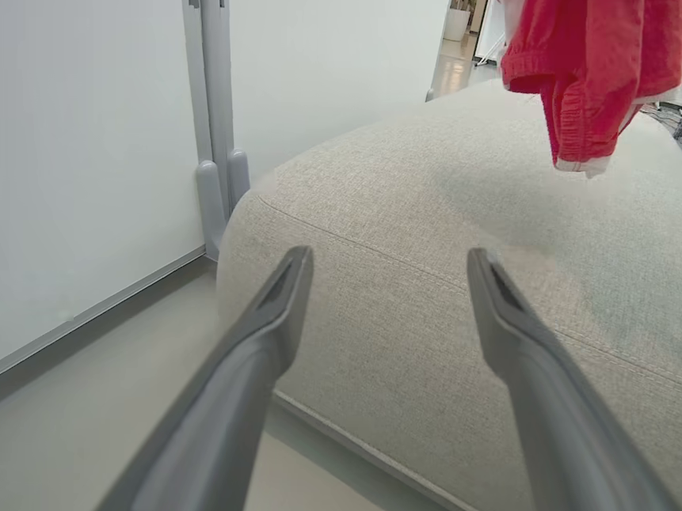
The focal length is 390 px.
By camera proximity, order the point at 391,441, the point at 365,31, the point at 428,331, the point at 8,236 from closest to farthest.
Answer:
the point at 428,331 < the point at 391,441 < the point at 8,236 < the point at 365,31

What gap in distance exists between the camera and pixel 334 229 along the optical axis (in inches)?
13.93

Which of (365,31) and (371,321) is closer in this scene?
(371,321)

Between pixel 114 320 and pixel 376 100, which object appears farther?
pixel 376 100

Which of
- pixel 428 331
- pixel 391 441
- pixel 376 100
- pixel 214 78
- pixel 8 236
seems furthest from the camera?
pixel 376 100

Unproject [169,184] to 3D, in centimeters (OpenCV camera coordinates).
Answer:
(-26.2, -11.0, 61.5)

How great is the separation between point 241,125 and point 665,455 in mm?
702

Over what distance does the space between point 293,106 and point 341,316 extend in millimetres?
575

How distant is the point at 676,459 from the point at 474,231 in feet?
0.716

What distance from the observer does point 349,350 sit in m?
0.352

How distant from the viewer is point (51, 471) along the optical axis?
1.543 ft

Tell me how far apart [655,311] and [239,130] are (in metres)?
0.648

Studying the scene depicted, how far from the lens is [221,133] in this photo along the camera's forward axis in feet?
2.157

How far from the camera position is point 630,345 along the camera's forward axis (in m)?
0.261

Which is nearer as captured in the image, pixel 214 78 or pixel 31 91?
pixel 31 91

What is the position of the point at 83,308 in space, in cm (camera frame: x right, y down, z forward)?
(-36.2, 7.5, 57.4)

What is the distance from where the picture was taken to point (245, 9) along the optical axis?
1.947 ft

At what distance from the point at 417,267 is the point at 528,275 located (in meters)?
0.090

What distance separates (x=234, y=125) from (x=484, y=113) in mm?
421

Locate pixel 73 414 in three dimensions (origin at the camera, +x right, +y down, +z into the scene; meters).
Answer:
(-0.345, 0.206, 0.527)

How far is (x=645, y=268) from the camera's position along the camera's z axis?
0.300 meters

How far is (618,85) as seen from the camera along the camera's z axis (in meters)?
0.228

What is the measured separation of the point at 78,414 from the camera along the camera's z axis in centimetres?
52.9
